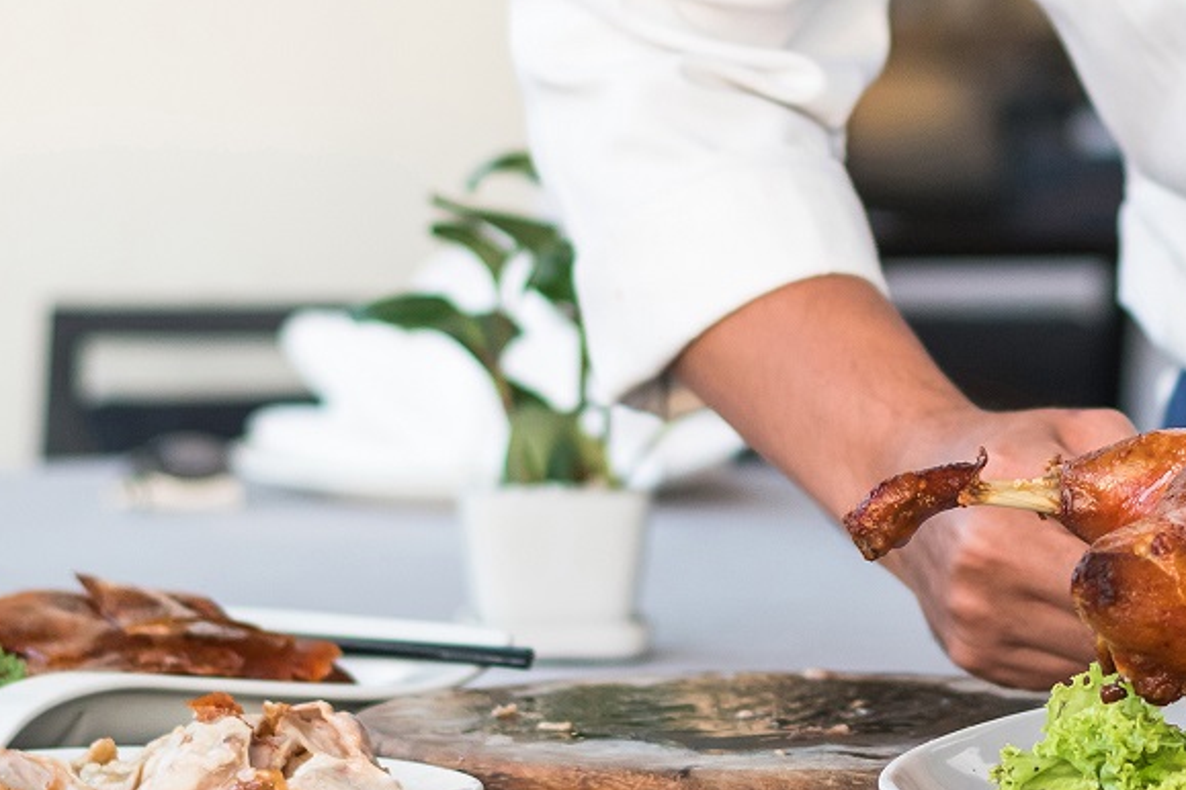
the white ceramic flower pot width: 0.1 m
closer to camera (the white ceramic flower pot vs the curly lettuce garnish near 1137,770): the curly lettuce garnish
the curly lettuce garnish near 1137,770 to the white ceramic flower pot near 558,567 dist: 0.8 m
